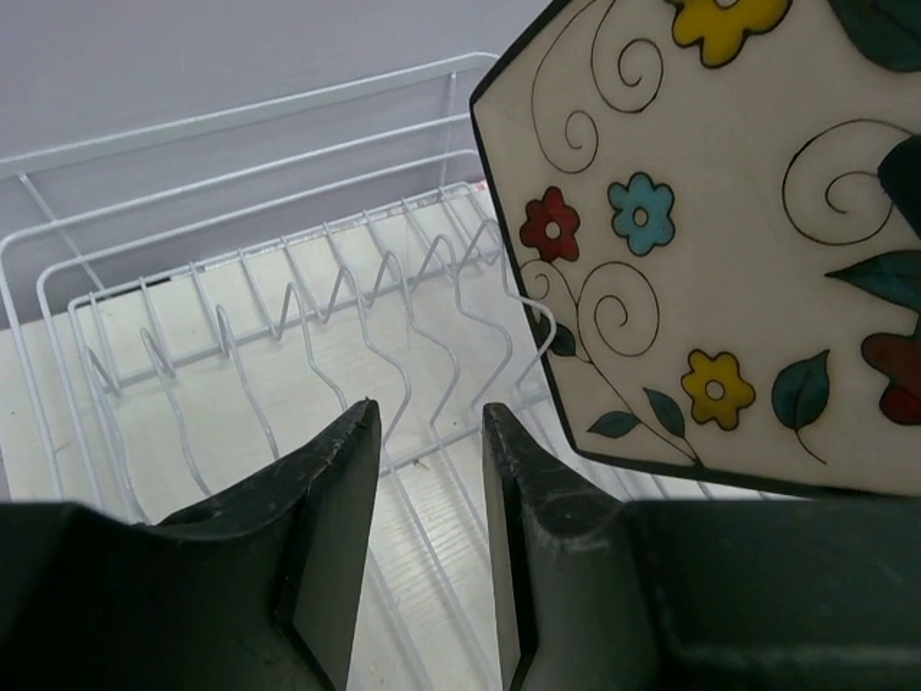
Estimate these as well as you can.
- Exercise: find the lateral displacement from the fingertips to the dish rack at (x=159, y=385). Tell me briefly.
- Best guess: 6in to the left.
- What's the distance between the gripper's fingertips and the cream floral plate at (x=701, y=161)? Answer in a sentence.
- The cream floral plate is 6in away.
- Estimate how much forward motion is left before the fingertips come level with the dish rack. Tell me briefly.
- About 4in, forward only.
